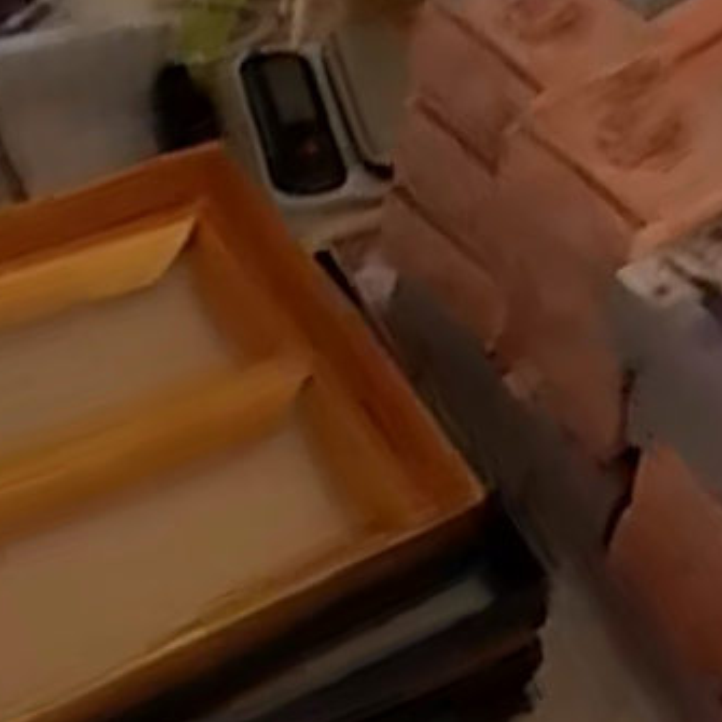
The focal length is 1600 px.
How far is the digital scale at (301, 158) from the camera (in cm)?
98.1
